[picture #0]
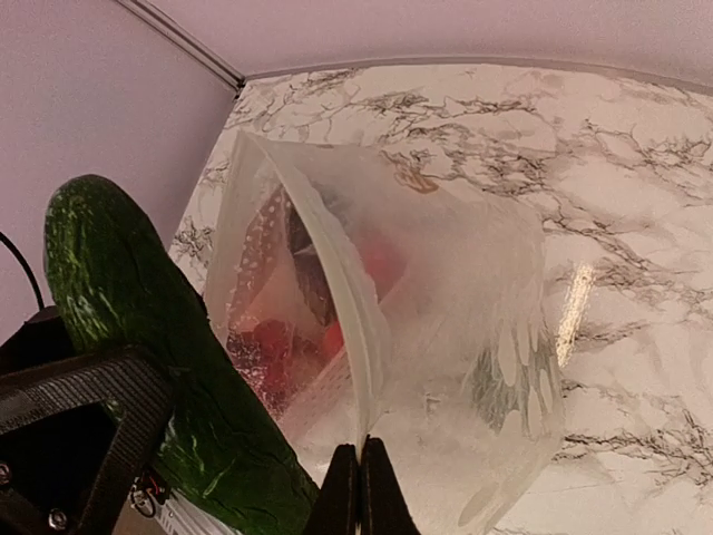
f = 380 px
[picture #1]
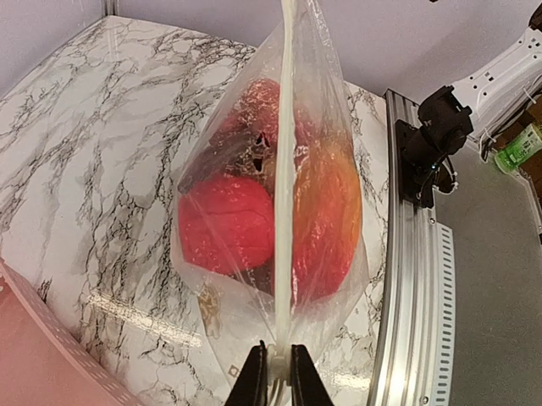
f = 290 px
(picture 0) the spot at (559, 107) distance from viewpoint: 37 cm.
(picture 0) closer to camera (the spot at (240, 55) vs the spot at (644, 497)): The spot at (644, 497).
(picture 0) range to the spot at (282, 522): 11 cm.
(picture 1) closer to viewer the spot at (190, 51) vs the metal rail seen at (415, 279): The metal rail seen at (415, 279).
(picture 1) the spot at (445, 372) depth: 30 cm.
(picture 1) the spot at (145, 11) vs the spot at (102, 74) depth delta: 12 cm.
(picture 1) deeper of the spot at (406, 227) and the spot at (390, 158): The spot at (390, 158).
